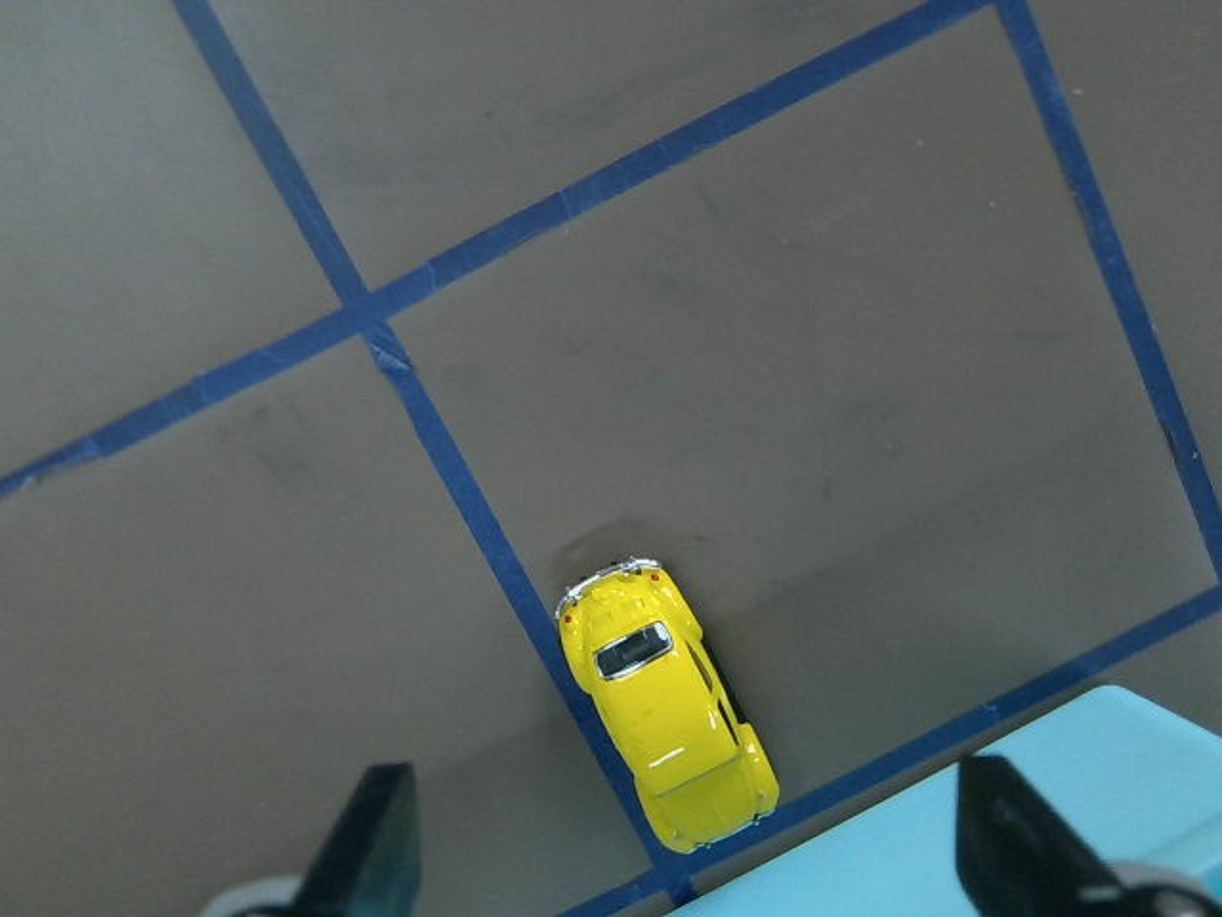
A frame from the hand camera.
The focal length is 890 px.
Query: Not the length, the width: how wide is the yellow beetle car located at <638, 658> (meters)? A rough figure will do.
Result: I'd say 0.04m.
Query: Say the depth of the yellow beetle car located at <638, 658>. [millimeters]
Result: Maybe 290mm.
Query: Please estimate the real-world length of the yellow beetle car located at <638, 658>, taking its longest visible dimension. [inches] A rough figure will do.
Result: It measures roughly 4in.
